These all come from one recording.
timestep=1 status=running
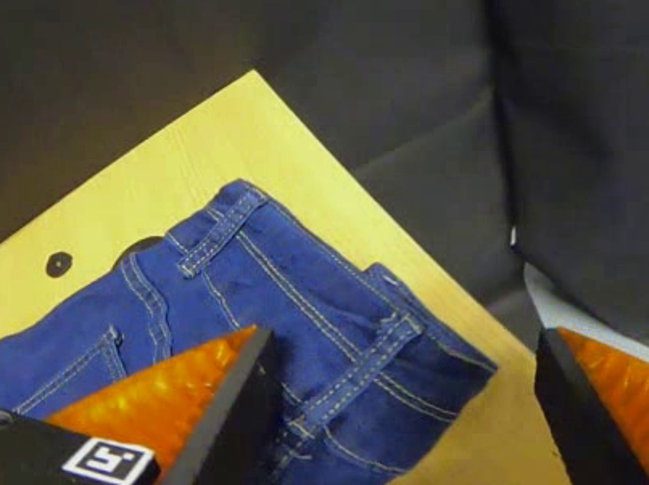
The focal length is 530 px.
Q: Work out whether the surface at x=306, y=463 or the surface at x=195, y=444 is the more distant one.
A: The surface at x=306, y=463 is further.
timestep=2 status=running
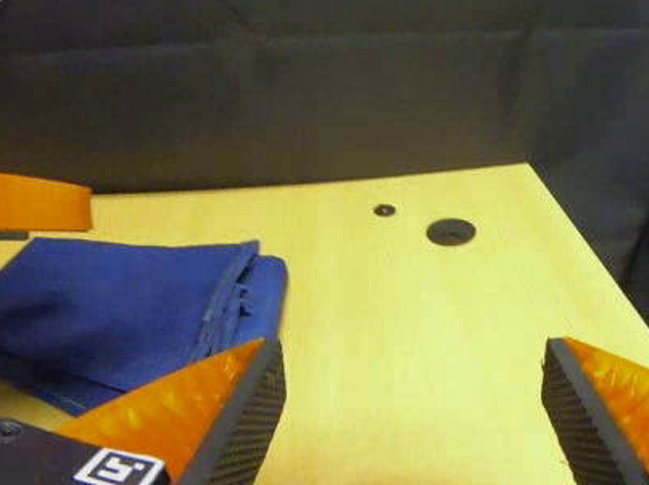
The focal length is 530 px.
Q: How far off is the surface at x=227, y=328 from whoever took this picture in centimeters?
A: It's 41.8 cm away.
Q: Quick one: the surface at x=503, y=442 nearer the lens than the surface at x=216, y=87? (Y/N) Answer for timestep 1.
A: Y
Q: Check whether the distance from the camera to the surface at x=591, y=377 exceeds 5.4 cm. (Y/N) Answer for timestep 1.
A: Y
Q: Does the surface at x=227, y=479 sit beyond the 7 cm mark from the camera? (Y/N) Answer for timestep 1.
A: Y
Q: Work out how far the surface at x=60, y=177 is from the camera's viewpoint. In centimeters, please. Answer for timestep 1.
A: Maybe 36.8 cm.
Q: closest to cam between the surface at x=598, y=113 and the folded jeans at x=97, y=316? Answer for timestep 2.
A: Should be the folded jeans at x=97, y=316.
